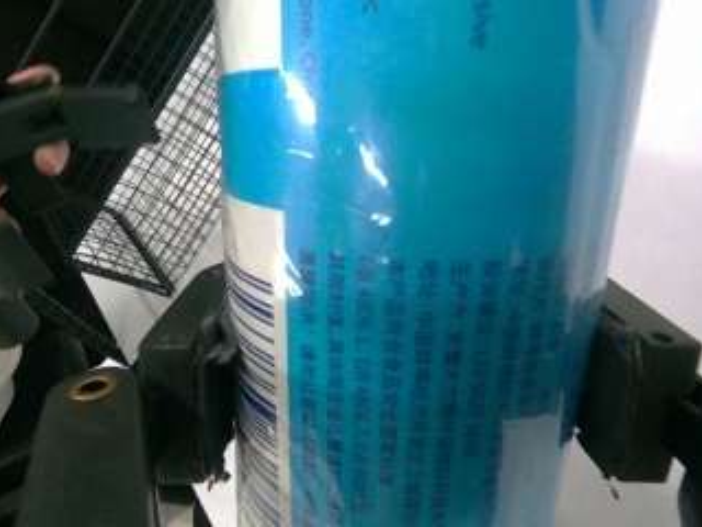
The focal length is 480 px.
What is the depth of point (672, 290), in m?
0.17
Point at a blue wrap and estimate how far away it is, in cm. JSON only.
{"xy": [437, 220], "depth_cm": 5.4}
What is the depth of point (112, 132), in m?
0.19
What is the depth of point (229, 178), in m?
0.07
